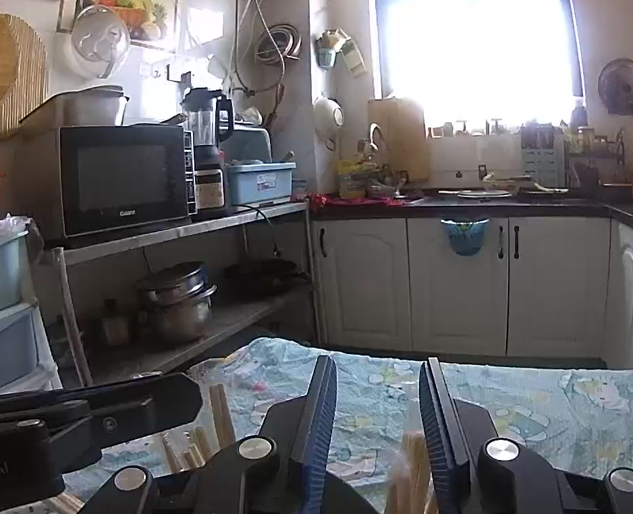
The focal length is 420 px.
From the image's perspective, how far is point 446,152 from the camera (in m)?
2.053

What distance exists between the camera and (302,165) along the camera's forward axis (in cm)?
207.9

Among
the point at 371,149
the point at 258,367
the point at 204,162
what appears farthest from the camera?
the point at 371,149

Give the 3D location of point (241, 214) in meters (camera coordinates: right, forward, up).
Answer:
(-0.266, 1.441, 0.150)

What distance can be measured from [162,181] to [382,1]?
1874 mm

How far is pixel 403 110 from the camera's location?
2079 mm

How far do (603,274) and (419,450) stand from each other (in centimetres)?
154.2

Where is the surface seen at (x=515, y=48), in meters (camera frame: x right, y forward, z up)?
(1.026, 1.834, 1.139)

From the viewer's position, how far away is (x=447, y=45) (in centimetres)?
200.5

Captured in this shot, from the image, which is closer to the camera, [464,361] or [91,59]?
[91,59]

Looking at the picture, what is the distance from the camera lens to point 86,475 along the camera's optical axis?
1.287ft

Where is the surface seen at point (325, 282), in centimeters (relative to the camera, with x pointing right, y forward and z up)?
(4.0, 186.3, -11.3)

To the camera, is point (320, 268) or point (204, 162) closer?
point (204, 162)

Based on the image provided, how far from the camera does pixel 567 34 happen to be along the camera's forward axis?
167.9 centimetres

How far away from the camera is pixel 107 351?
113.6cm

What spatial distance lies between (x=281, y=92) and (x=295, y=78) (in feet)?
0.337

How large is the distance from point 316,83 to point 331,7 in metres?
0.584

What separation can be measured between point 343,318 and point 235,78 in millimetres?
1272

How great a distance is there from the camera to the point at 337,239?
1.797 meters

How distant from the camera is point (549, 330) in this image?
1.456m

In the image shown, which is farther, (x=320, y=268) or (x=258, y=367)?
(x=320, y=268)

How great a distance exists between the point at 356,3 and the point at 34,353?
2319 millimetres

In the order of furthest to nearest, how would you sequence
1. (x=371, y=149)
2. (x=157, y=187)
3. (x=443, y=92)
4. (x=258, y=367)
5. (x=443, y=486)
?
(x=443, y=92)
(x=371, y=149)
(x=157, y=187)
(x=258, y=367)
(x=443, y=486)
